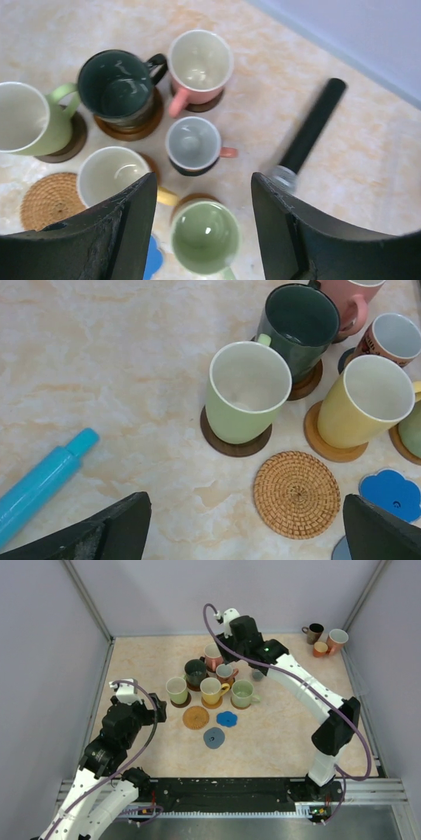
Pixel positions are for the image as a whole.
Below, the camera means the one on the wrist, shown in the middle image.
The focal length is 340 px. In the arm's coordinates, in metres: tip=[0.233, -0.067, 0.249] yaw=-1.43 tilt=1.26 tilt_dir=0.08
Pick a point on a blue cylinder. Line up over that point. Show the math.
Blue cylinder: pixel (15, 507)
Going straight down, the gripper lands at: (203, 558)
Gap right in the image ~ -0.182 m
Gap up in the image ~ 0.040 m
Image right, in the arm's axes = (cos(yaw), sin(yaw)) = (cos(-1.43), sin(-1.43)) = (0.140, -0.990)
Image up, in the arm's axes = (-sin(yaw), cos(yaw)) = (0.990, 0.140)
Move = gap right * image right + gap up * image up = -0.182 * (0.140, -0.990) + 0.040 * (0.990, 0.140) = (0.014, 0.186) m
Goal = tip + move = (0.233, -0.067) + (0.014, 0.186) = (0.247, 0.119) m
Length of the move = sqrt(0.014**2 + 0.186**2) = 0.187 m
Lined up already (within 0.02 m)? 0.187 >= 0.02, so no
